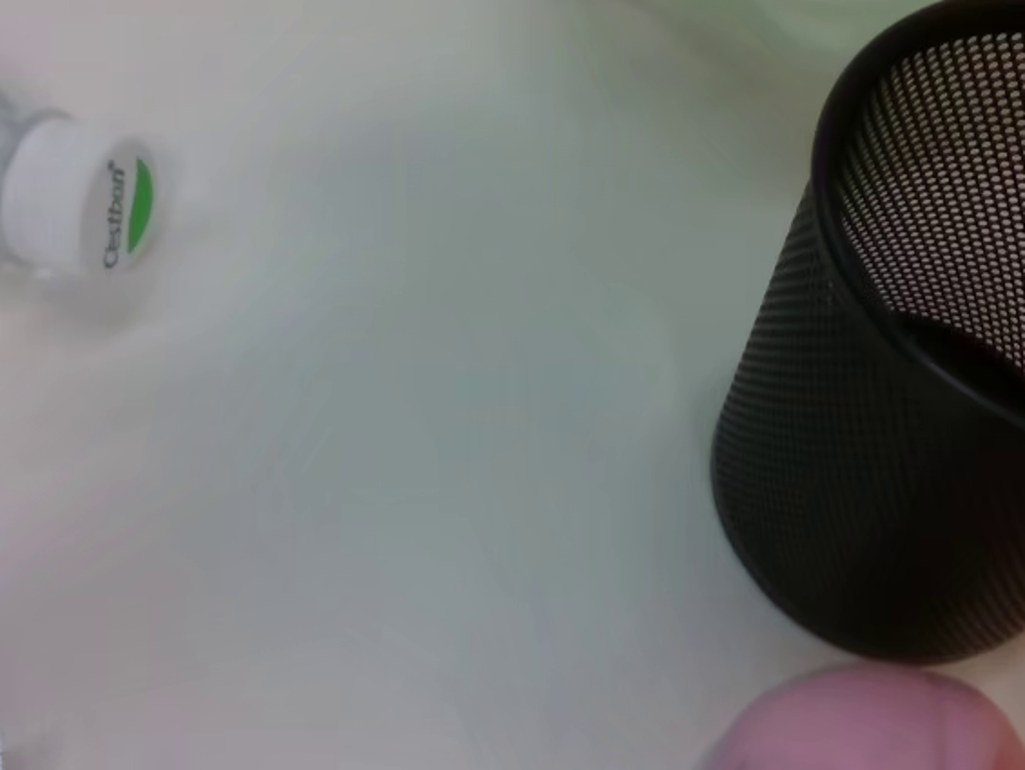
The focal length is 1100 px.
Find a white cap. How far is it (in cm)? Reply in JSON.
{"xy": [77, 206], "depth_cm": 22.2}
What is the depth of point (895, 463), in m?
0.166
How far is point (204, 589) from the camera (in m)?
0.226
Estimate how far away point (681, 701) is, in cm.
22.0
